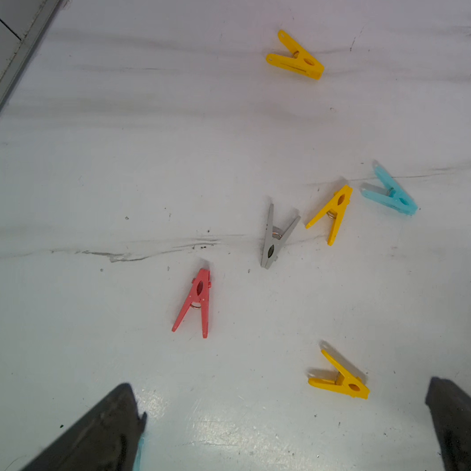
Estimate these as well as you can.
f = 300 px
**Suppose the camera were aimed squarely at the small yellow clothespin at (348, 384). Which way, right or left, should it pan to center the grey pin at (275, 236)?**
left

**If the small yellow clothespin at (348, 384) slid into the grey pin at (275, 236), which way would the grey pin at (275, 236) get knocked from the camera's view, left or right?**
left

**Reading the picture upward from its lower edge, which comes last, the red pin at (197, 297) or the small yellow clothespin at (348, 384)?**
the red pin

